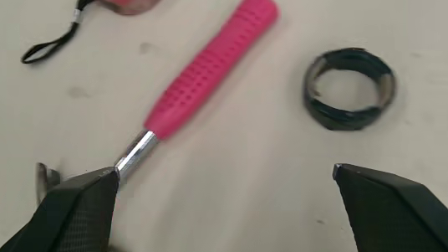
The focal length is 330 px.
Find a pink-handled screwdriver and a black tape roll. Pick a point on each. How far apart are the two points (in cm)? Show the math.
Pink-handled screwdriver: pixel (256, 13), depth ≈ 18.6 cm
Black tape roll: pixel (354, 59), depth ≈ 16.6 cm
Difference in the image plane ≈ 5.6 cm
Depth difference = 18.6 - 16.6 = 2.0 cm
Total distance = sqrt(difference in the image plane^2 + depth difference^2) = sqrt(5.6^2 + 2.0^2) = 5.9 cm
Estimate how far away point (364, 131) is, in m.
0.161
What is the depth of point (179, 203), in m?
0.170
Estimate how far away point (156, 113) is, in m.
0.178
